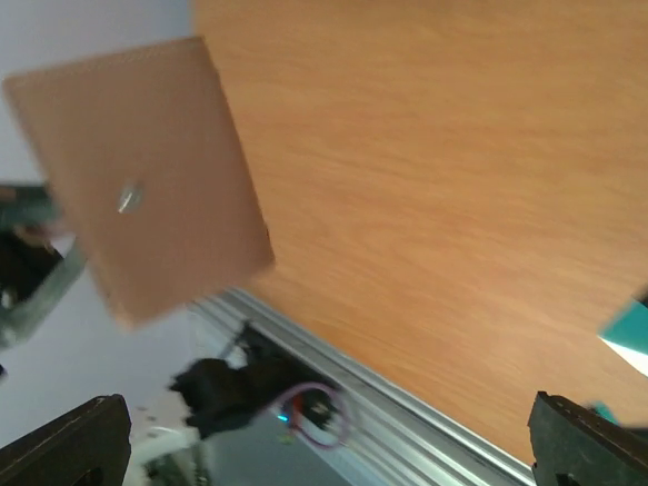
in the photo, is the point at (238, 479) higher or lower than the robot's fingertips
In the photo, the point at (238, 479) appears lower than the robot's fingertips.

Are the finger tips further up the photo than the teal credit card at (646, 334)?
No.

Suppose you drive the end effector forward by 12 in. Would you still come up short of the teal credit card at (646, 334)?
no

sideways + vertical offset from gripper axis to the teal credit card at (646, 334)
The gripper should go 19.6 cm right and 8.3 cm down.

